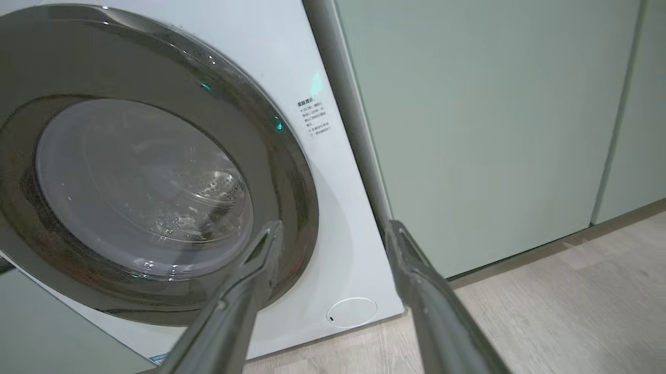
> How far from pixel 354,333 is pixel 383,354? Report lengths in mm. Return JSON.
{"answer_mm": 82}
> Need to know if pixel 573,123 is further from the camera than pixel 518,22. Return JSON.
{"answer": true}
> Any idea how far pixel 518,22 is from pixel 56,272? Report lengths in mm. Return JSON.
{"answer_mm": 782}
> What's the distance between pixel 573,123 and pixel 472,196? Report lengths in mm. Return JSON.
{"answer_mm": 202}
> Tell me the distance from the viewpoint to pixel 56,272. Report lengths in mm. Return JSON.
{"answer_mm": 391}
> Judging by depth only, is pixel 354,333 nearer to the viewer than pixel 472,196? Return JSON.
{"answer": false}
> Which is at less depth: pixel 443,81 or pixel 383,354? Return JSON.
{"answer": "pixel 443,81"}
